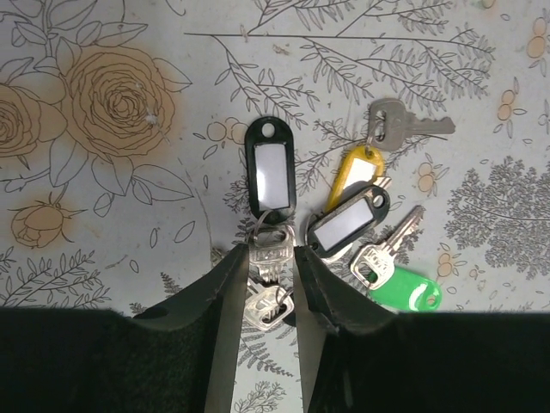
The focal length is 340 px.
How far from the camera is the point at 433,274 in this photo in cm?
20.1

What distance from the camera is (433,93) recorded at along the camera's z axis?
0.167 m

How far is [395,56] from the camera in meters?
0.156

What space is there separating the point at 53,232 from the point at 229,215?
71 mm

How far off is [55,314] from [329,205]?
0.457 ft

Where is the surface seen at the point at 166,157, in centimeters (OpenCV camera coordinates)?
(-4.6, -2.2, 13.7)

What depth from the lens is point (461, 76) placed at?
170 mm

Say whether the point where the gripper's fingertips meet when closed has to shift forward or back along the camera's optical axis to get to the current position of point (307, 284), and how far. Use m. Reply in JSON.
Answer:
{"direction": "back", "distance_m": 0.052}

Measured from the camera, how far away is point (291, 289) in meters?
0.165

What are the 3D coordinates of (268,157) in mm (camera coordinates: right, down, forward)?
(-4, -24, 148)

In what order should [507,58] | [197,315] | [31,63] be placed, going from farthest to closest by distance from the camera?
[507,58] > [31,63] > [197,315]

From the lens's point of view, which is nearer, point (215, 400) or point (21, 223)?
point (215, 400)

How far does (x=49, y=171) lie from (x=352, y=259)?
0.144m

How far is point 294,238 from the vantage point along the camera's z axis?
164 mm

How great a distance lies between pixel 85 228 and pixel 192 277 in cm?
5.0

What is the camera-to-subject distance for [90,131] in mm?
127

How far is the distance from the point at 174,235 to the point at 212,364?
0.088 metres

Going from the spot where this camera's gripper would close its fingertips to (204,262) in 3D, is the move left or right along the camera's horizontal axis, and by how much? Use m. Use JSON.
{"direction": "left", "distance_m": 0.030}

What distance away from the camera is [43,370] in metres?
0.030

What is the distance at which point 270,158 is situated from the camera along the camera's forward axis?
0.489 feet

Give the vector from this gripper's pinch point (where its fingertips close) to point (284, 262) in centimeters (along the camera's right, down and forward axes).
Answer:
(0.7, 0.7, 1.7)

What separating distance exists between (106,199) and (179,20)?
0.075 metres

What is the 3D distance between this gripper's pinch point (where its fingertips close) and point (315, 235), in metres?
0.026

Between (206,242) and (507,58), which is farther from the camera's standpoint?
(507,58)

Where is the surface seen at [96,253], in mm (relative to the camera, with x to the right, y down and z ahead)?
(-76, 18, 139)

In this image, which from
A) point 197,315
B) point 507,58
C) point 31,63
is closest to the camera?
point 197,315

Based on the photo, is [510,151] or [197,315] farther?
[510,151]
